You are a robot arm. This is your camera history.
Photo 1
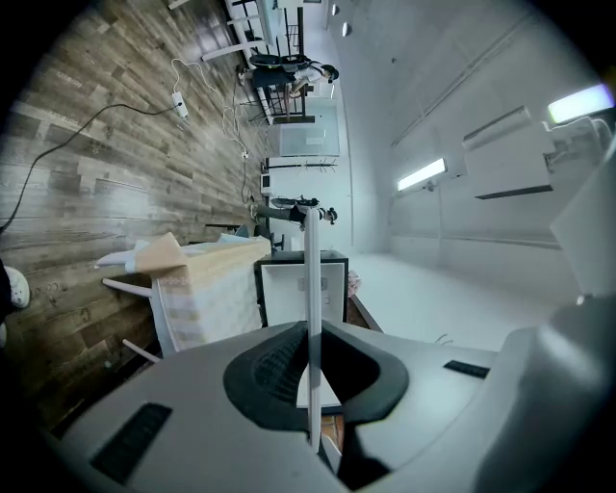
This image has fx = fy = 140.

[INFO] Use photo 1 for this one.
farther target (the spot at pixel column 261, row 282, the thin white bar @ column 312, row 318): The spot at pixel column 261, row 282
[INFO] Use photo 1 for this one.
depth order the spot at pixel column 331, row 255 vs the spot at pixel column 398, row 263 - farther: The spot at pixel column 398, row 263
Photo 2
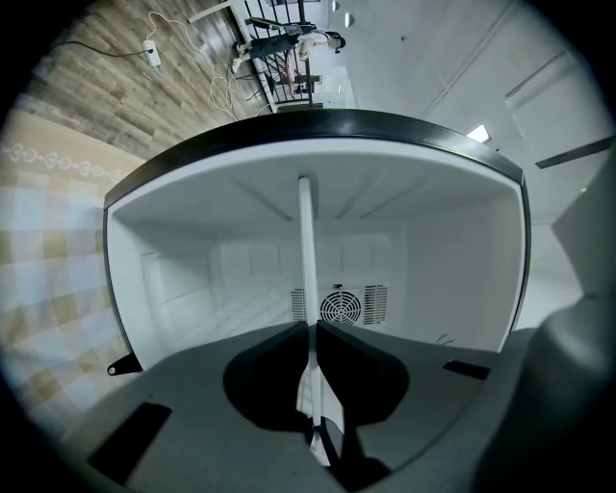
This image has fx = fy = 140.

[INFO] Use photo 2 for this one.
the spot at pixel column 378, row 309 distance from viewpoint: 26 cm
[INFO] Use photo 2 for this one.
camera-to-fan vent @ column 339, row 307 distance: 27 cm
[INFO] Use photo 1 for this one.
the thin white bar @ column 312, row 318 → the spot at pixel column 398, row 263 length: 281 cm
